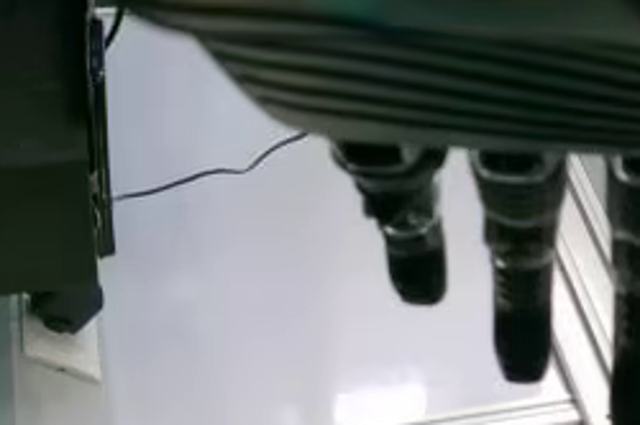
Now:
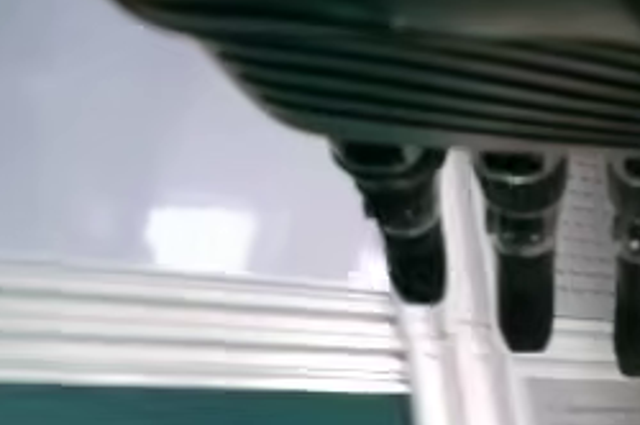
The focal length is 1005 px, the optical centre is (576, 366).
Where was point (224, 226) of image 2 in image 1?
[398, 381]
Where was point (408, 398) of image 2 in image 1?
out of view
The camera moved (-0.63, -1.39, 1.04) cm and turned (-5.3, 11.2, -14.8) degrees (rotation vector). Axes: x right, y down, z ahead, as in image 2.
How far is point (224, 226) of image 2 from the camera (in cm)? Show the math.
In image 1: (398, 381)
Lens distortion: too large to triangulate
Depth ≈ 81.9 cm
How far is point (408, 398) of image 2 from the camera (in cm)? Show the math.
In image 1: out of view, so can't triangulate
Depth ≈ 86.9 cm
